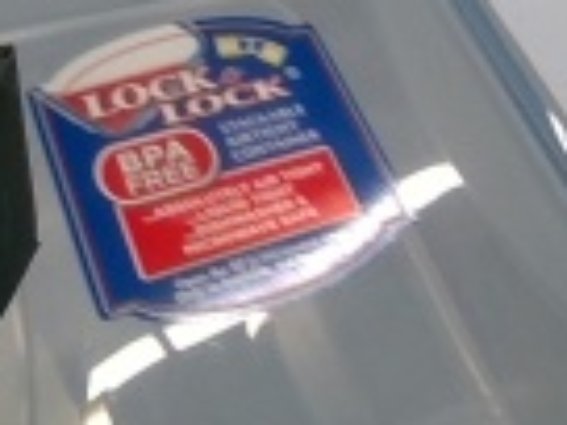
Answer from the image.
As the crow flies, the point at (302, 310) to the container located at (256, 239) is 2.0 cm.
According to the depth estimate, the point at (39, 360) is 19.1 cm from the camera.
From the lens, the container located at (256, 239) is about 21.2 cm away.
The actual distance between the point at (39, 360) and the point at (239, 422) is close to 4.4 cm.
